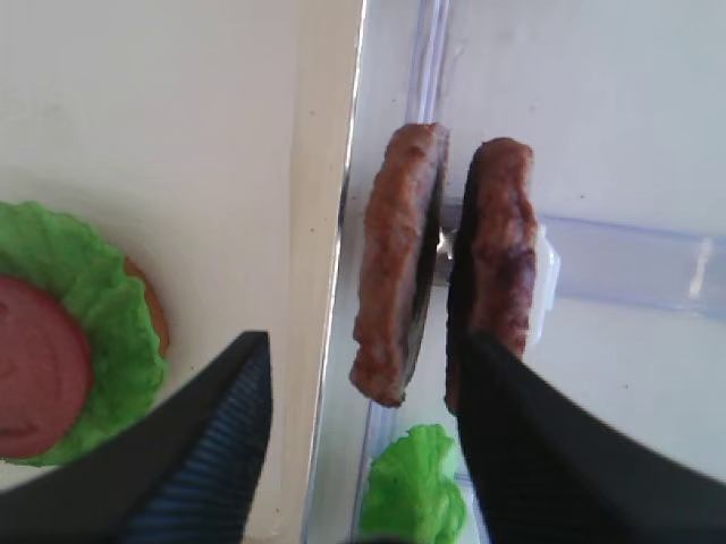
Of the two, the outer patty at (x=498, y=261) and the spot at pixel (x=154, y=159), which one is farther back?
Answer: spot at pixel (x=154, y=159)
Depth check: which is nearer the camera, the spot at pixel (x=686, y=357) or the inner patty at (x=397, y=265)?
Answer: inner patty at (x=397, y=265)
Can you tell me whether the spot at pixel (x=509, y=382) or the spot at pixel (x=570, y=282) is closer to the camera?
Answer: spot at pixel (x=509, y=382)
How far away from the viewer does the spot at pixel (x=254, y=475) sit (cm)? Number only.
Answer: 10.9
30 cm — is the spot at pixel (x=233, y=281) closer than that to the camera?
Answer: yes
